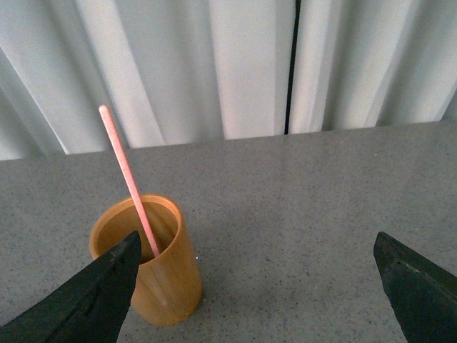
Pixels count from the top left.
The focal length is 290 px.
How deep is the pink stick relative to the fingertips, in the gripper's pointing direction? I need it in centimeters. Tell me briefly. 16.0 cm from the fingertips.
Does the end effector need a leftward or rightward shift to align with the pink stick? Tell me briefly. Left, that's it.
